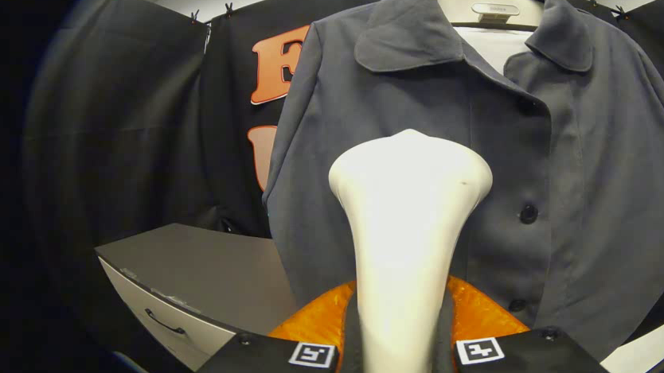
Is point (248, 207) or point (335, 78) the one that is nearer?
point (335, 78)

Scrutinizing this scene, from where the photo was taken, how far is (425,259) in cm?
10.4

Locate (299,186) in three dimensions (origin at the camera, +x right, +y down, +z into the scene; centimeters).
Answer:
(-2.6, 0.0, 20.3)

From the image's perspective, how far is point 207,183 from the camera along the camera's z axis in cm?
114.1

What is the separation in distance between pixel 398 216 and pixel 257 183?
0.998m

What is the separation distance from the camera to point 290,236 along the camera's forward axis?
199 mm

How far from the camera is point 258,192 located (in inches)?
41.93

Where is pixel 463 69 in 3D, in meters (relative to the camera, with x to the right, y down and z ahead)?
(0.095, -0.103, 0.160)

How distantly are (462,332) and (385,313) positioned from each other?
32mm

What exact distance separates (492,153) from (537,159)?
37 mm

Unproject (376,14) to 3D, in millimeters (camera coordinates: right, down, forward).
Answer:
(31, -189, 198)

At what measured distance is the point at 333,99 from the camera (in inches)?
8.05

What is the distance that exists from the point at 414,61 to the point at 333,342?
208mm

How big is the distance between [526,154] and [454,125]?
62 millimetres

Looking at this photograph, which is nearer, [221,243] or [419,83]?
[419,83]

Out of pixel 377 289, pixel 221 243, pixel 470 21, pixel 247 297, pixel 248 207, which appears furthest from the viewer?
pixel 248 207

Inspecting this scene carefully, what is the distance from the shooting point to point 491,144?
161 millimetres

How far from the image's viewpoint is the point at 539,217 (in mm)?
149

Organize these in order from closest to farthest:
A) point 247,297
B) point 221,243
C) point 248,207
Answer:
1. point 247,297
2. point 221,243
3. point 248,207

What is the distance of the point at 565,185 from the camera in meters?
0.140

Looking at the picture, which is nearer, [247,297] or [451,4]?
[451,4]

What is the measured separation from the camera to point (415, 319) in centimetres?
8.9

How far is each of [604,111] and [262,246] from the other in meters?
0.577
